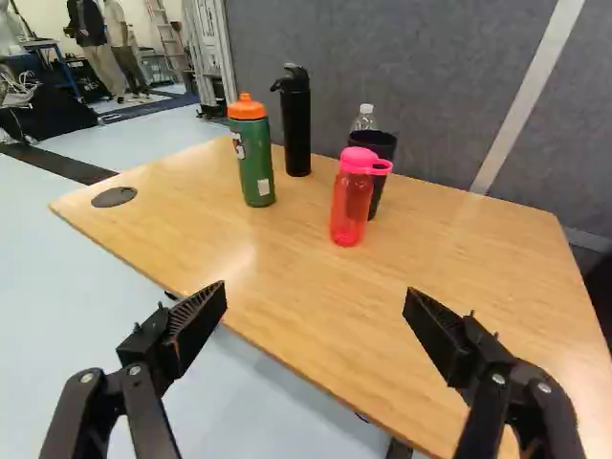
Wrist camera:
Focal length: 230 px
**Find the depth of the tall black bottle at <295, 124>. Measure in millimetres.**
558 millimetres

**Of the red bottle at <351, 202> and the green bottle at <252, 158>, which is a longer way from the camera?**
the green bottle

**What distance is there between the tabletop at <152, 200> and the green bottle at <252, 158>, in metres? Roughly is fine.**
0.28 metres

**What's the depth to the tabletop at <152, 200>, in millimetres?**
528 millimetres

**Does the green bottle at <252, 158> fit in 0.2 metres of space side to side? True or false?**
true

